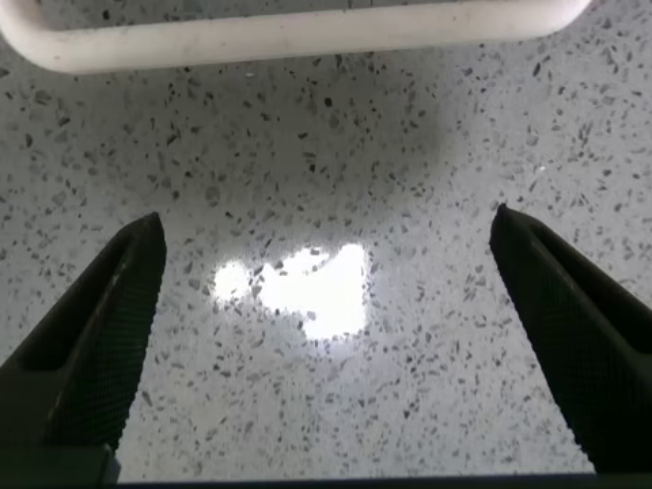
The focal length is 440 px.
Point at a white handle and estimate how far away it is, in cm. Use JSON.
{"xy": [474, 21], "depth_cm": 10.7}
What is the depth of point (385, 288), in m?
0.175
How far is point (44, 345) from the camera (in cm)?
7.6
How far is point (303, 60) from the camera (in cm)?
14.7
